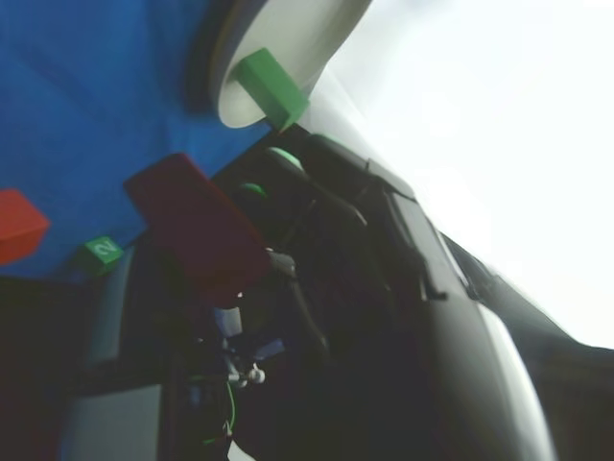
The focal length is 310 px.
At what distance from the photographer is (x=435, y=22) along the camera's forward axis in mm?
381

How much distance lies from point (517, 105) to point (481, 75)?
0.199 feet

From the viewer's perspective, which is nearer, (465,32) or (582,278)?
(465,32)

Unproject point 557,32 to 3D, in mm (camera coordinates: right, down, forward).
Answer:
(247, -230, 332)

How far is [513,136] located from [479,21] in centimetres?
15.4

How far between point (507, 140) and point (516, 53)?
11.3 cm

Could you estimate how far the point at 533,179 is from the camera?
18.09 inches

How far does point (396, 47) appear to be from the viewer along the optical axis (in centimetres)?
42.3

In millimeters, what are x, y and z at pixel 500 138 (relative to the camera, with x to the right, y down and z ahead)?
(242, -150, 443)

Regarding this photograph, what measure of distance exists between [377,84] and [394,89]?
0.028 meters

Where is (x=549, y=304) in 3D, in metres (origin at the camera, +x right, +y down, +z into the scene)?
(0.427, 0.115, 0.608)

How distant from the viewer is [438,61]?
1.350 ft

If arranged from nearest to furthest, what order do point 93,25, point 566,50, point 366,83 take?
1. point 93,25
2. point 566,50
3. point 366,83

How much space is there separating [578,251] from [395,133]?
348 mm

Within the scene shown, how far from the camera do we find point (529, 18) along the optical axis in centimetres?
33.6

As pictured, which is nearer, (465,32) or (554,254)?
(465,32)

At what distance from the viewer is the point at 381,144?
1.781 feet

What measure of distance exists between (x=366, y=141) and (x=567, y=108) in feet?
0.931

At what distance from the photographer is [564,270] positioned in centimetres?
53.7

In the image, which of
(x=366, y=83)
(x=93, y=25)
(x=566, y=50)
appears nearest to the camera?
(x=93, y=25)

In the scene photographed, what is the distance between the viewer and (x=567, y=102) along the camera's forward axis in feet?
1.226

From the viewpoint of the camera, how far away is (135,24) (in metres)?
0.177

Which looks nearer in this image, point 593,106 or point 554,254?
point 593,106
